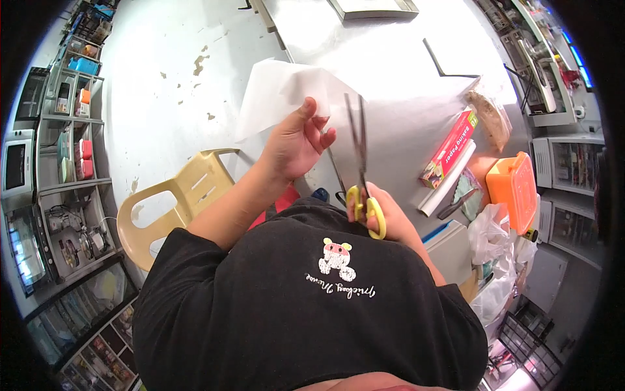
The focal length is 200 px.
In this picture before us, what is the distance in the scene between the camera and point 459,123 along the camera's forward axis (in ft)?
1.532

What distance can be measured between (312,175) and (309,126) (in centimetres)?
104.9

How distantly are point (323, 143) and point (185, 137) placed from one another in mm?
1511

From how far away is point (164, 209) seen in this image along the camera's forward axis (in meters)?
1.429

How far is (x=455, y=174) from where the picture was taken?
0.473m

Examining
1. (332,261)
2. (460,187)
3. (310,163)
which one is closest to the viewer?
(332,261)

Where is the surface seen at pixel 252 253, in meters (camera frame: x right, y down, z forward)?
(-0.052, 0.053, 0.186)

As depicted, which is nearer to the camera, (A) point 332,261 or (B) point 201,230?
(A) point 332,261

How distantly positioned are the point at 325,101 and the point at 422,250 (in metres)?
0.276

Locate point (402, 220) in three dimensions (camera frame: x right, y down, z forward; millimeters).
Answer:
(149, 32, 284)

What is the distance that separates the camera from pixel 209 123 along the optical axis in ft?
4.276

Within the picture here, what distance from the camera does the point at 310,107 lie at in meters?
0.210

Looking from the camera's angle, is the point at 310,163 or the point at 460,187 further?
the point at 460,187

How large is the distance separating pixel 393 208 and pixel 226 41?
6.125 ft

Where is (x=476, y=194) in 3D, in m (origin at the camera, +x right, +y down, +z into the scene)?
(0.587, -0.017, 0.503)

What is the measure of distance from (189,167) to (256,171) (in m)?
0.824

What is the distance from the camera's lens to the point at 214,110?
1.279 meters

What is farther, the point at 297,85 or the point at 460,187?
the point at 460,187

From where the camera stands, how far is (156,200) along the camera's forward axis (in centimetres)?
136.4

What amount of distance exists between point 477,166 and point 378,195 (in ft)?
1.858

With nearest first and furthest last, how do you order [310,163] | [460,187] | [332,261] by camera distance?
[332,261] → [310,163] → [460,187]

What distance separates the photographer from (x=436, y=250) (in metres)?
0.451

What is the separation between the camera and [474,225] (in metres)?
0.488
